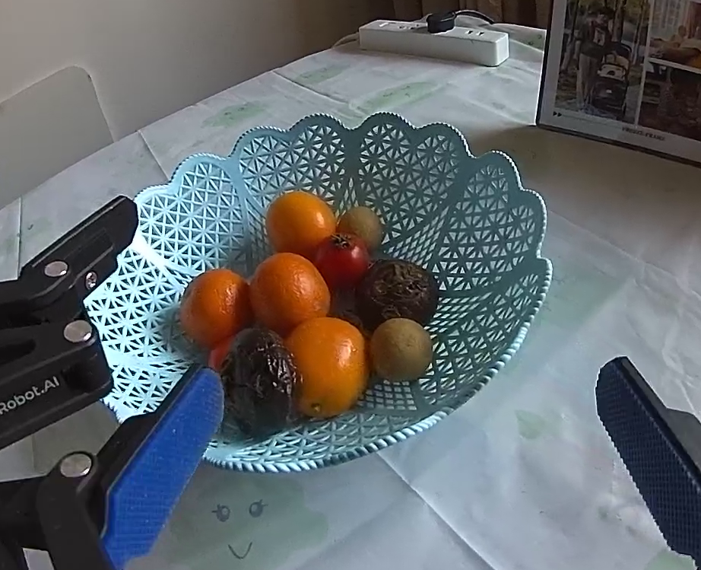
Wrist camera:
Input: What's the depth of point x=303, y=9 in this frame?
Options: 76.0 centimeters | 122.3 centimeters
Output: 76.0 centimeters
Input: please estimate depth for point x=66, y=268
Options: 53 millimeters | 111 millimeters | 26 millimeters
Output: 111 millimeters
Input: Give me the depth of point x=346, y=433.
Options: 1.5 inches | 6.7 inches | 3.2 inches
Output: 6.7 inches
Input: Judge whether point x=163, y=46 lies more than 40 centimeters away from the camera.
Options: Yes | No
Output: Yes
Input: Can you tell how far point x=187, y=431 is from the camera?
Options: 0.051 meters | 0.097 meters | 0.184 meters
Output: 0.097 meters
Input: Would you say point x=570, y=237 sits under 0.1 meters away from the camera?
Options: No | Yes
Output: No
